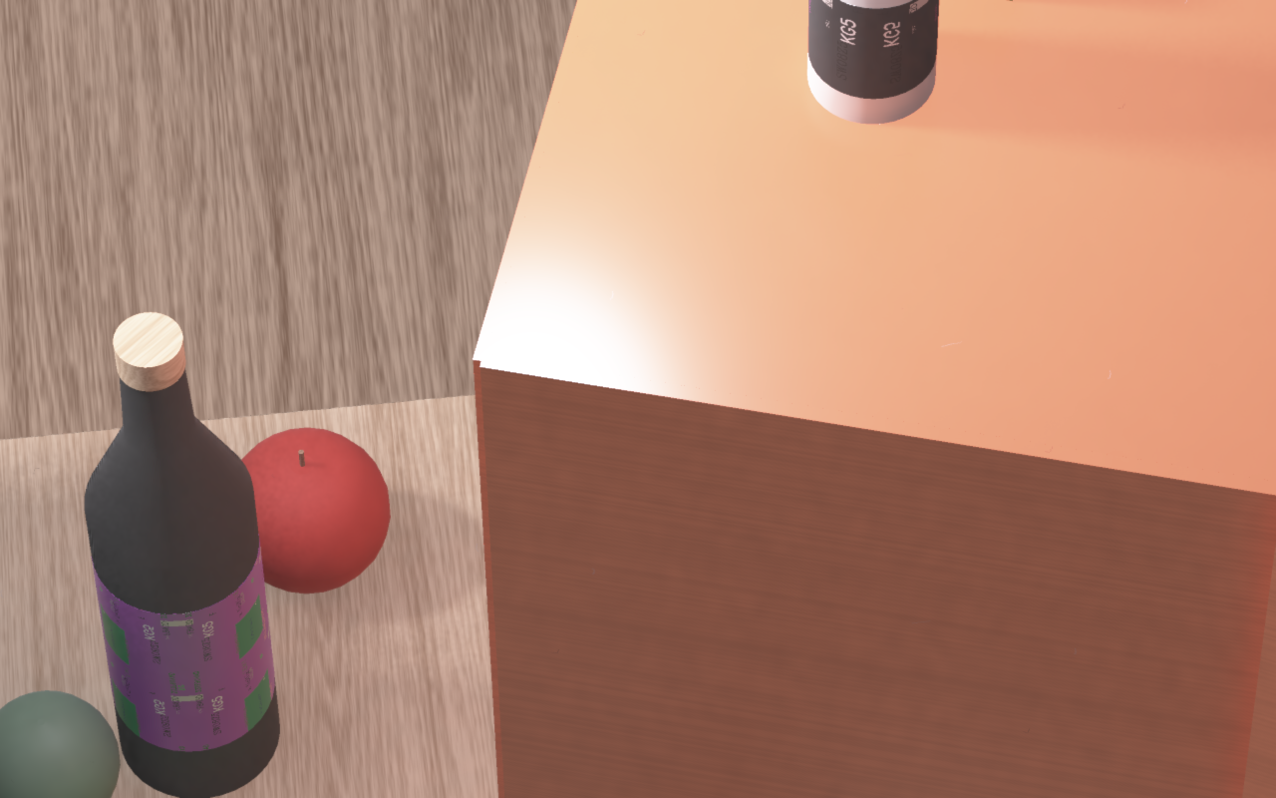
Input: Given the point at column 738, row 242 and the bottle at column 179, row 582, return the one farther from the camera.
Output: The bottle at column 179, row 582
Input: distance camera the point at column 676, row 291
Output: 2.11 meters
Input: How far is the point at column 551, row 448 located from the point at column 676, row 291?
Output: 0.08 meters
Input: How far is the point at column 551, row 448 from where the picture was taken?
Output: 2.12 meters
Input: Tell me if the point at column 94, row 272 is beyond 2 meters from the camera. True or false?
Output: True
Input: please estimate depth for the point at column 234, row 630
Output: 2.55 meters
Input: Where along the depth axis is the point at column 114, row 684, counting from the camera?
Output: 2.60 meters
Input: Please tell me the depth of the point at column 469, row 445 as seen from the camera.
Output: 2.76 meters
